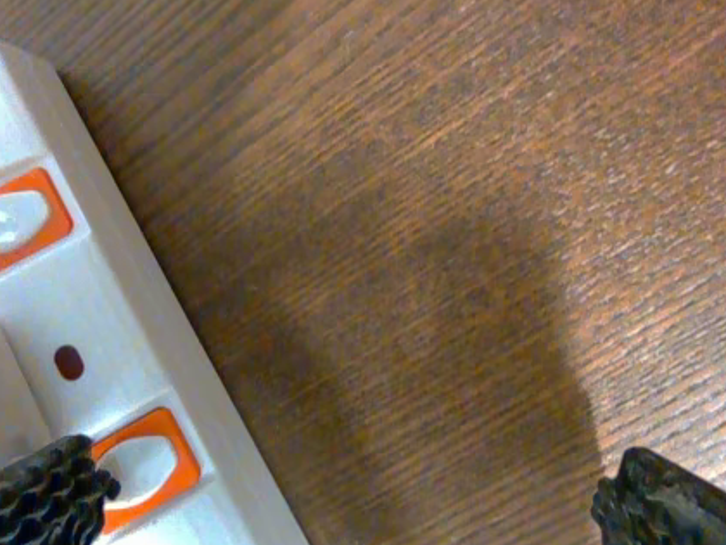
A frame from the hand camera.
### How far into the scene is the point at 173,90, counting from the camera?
12.8 centimeters

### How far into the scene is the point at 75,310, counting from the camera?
10.6 centimeters

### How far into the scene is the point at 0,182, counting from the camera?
11.0 centimeters

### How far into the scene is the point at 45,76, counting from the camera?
12.6 centimeters

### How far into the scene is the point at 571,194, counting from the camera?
10.7 centimeters

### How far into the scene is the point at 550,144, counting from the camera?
10.8 centimeters

